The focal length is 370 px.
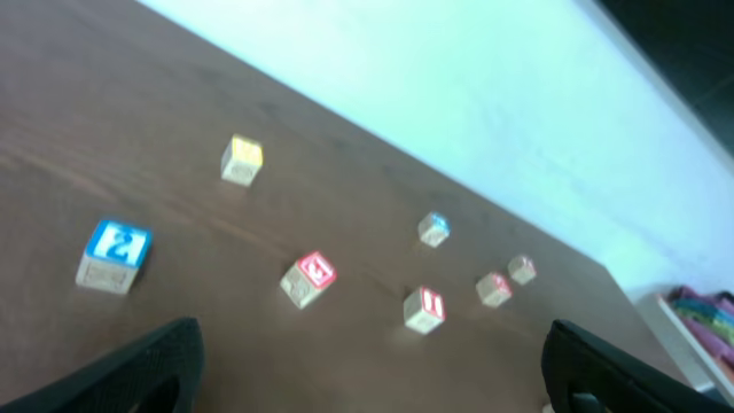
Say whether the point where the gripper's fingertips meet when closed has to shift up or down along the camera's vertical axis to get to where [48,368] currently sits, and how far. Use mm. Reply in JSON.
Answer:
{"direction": "down", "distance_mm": 51}

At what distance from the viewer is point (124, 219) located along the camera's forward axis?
10.75 inches

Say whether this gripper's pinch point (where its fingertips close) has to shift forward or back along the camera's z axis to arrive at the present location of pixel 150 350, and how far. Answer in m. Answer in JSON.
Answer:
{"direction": "back", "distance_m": 0.020}

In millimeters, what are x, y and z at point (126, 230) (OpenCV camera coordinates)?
(-155, 14, 235)

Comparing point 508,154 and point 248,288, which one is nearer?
point 248,288

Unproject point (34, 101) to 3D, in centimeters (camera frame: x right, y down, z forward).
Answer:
(-26.7, -8.4, 29.4)

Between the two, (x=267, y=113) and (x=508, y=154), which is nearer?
(x=267, y=113)

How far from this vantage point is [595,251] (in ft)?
3.29

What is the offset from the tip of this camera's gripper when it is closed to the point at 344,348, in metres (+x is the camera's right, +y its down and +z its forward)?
(-0.021, 0.086, 0.220)

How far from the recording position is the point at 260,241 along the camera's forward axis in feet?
1.11

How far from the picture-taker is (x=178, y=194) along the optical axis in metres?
0.32

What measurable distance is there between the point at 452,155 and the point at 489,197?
0.499 feet

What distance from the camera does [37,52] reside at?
1.076 ft

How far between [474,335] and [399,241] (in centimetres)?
14.4

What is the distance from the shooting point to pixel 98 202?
0.885 feet

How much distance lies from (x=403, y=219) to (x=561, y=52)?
42.3 cm

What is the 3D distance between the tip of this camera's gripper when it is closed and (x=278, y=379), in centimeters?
20.1

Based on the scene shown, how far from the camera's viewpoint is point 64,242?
0.781 ft

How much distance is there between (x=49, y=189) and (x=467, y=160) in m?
0.66

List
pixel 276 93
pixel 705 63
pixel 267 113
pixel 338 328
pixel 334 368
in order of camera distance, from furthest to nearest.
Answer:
pixel 705 63 > pixel 276 93 > pixel 267 113 > pixel 338 328 > pixel 334 368

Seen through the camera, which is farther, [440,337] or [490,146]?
[490,146]

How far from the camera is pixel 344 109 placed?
0.65 meters

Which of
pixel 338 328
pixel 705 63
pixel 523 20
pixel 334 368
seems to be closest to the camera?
pixel 334 368

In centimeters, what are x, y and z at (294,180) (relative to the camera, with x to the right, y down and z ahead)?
(-8.8, -3.1, 43.0)

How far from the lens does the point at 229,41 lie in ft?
1.81

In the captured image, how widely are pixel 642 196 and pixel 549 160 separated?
1.008 feet

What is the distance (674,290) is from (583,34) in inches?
39.82
